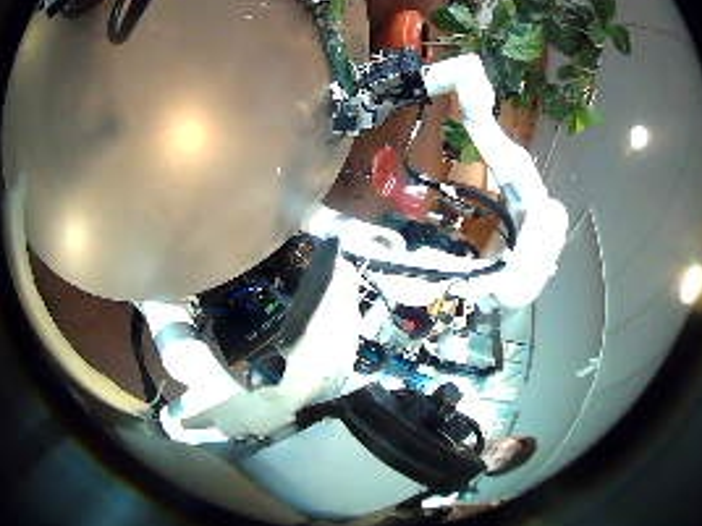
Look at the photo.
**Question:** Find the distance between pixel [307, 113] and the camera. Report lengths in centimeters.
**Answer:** about 33.2cm

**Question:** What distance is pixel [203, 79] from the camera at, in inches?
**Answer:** about 6.1in

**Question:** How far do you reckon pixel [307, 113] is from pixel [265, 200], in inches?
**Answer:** about 8.2in

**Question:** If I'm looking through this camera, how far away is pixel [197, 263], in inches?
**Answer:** about 12.8in

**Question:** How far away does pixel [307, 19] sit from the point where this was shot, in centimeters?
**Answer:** about 17.6cm

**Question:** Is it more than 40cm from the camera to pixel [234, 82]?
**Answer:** nope

